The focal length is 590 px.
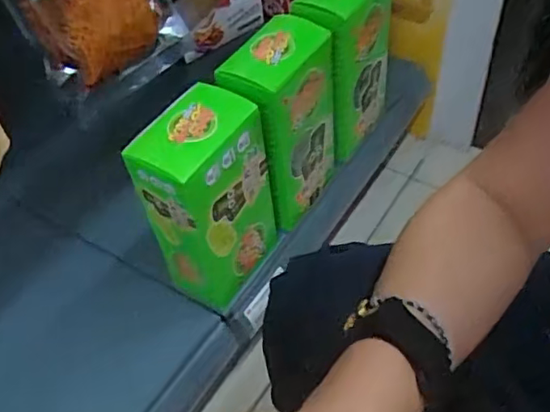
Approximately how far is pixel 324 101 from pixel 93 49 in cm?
26.5

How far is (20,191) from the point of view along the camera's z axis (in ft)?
2.459

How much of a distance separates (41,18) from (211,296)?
1.131ft

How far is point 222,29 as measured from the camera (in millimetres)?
1016

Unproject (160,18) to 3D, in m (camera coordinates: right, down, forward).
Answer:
(-0.130, -0.213, 0.679)

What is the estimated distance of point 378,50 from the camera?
30.30 inches

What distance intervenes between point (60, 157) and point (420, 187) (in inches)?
23.63

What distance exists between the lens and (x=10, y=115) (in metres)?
0.696

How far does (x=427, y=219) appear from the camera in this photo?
36.2 centimetres

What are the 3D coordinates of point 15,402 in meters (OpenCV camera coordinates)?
(-0.328, 0.250, 0.760)

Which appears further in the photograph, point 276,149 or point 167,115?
point 276,149

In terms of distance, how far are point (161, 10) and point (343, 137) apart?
0.287m

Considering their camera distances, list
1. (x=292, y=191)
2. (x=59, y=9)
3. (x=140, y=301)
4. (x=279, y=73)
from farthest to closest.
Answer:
(x=140, y=301) > (x=292, y=191) > (x=279, y=73) > (x=59, y=9)

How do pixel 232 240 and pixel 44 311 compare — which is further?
pixel 44 311

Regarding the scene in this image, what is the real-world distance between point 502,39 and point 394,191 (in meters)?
0.319

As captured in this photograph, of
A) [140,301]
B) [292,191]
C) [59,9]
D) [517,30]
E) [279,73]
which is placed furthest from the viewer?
[517,30]

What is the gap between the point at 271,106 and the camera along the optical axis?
0.615m

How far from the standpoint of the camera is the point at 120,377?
0.827 metres

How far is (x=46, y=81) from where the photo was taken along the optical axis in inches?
26.52

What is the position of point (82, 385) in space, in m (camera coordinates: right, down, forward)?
(-0.257, 0.242, 0.801)

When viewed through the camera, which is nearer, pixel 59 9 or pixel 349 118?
pixel 59 9

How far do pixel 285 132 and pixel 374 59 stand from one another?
0.636 ft

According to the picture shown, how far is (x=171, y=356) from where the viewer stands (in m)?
0.848
